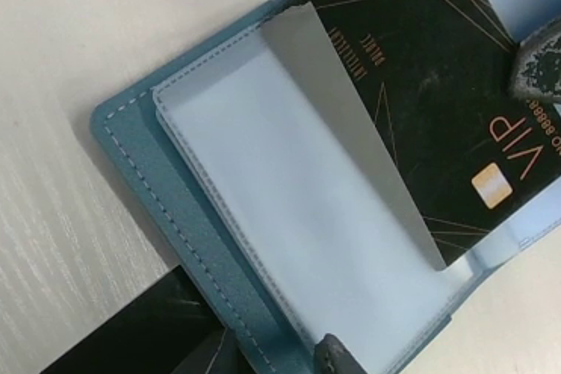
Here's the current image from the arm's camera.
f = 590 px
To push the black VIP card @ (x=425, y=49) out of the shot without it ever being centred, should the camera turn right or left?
left
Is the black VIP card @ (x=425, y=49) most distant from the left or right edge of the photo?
left
